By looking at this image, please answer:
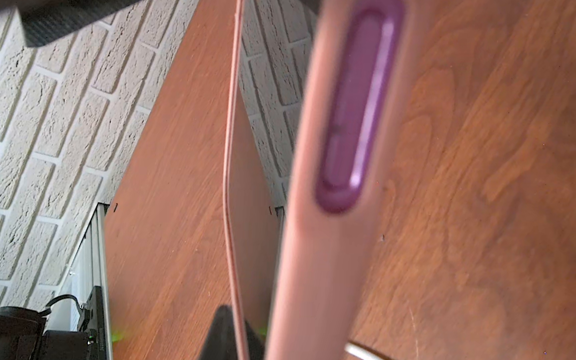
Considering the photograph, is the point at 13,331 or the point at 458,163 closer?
the point at 458,163

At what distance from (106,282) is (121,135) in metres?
0.262

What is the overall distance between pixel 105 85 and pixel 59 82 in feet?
0.244

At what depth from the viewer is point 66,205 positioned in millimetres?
639

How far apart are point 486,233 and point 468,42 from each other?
9.1 cm

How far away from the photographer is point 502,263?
150mm

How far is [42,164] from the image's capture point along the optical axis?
22.93 inches

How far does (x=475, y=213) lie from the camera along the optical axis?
0.527 feet

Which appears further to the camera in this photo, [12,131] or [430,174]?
[12,131]

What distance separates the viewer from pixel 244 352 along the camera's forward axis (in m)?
0.075

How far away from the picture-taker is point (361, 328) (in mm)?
188

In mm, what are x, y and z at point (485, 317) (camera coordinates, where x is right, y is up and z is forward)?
(77, -49, 150)

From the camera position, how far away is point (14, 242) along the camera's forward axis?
62.2 centimetres

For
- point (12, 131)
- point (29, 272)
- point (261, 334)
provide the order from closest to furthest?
point (261, 334) < point (12, 131) < point (29, 272)

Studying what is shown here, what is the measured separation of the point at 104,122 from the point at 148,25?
0.194 meters

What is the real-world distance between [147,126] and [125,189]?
0.110 metres

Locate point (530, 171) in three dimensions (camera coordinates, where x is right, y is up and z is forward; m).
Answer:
(0.097, 0.005, 0.149)

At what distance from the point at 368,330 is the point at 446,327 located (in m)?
0.039

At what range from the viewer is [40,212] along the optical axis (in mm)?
621

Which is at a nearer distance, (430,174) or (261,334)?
(261,334)

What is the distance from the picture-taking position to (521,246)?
14.6cm

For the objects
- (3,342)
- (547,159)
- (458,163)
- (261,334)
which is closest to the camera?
(261,334)

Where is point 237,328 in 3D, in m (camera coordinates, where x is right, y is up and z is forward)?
(-0.012, -0.031, 0.081)
